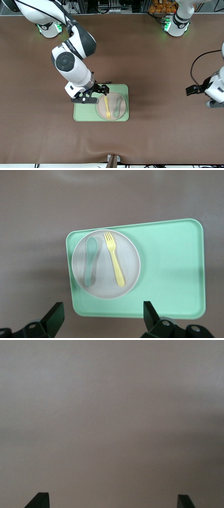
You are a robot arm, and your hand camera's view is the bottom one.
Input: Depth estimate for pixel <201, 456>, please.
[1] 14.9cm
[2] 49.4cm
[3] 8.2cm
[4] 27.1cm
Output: 2
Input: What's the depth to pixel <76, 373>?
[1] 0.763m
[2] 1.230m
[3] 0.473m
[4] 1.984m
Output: 3
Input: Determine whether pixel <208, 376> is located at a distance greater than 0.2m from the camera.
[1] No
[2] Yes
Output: 2
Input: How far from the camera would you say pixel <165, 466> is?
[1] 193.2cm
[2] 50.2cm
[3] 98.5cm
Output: 2
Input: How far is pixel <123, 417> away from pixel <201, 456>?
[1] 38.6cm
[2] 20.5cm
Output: 2
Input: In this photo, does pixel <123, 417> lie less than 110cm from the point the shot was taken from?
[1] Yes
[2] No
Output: 1
